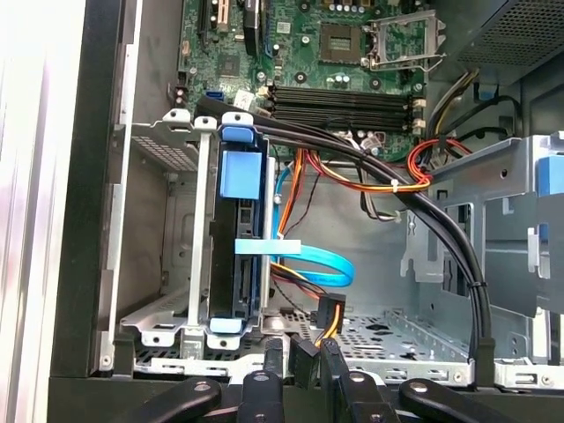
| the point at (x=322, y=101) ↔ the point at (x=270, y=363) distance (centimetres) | 26.7 |
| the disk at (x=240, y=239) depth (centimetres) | 18.3 |
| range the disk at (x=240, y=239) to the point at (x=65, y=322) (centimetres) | 9.4 |
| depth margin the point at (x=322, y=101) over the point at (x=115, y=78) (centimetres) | 15.6 |
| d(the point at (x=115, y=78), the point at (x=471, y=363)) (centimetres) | 23.9 |
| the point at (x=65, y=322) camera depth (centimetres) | 16.9 |
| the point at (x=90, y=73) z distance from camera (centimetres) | 17.7 |
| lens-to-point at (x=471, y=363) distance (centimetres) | 18.2 |
